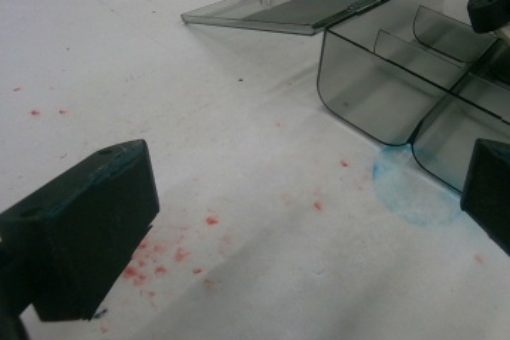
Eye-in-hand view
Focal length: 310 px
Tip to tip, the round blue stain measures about 4.5 centimetres.
